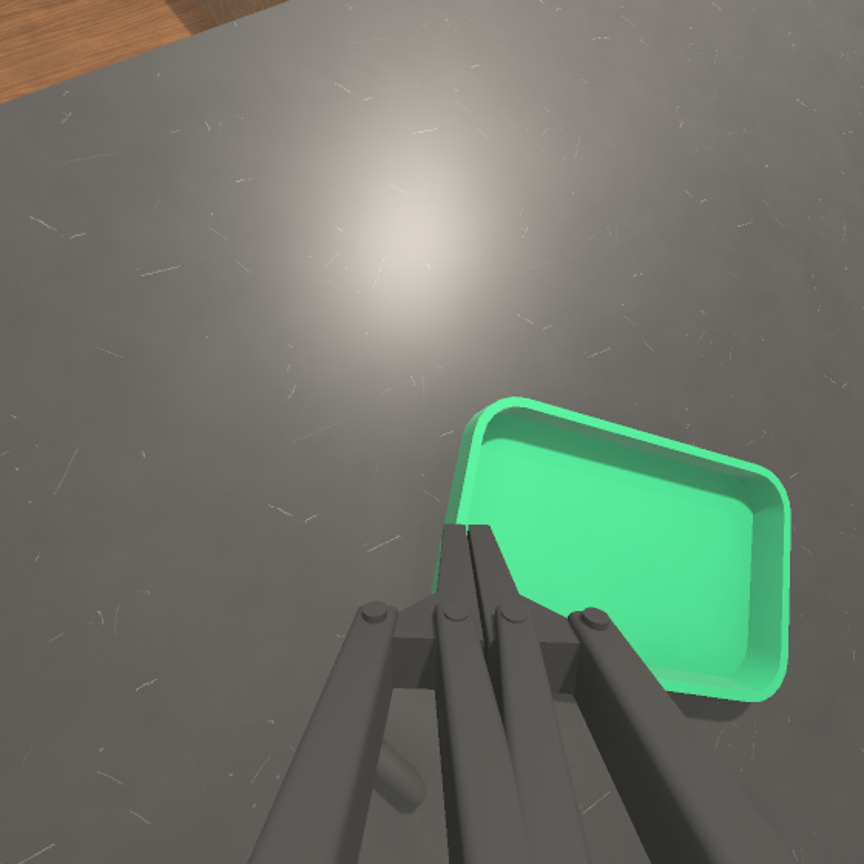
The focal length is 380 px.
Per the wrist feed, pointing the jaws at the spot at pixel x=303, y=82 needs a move up.
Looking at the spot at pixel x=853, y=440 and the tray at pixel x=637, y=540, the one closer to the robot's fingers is the tray.
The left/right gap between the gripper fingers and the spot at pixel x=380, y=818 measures 4.1 cm to the left.
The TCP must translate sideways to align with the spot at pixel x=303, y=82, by 10.7 cm to the left.
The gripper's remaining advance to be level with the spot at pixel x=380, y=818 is 6.0 cm.
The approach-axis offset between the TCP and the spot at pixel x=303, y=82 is 21.2 cm.
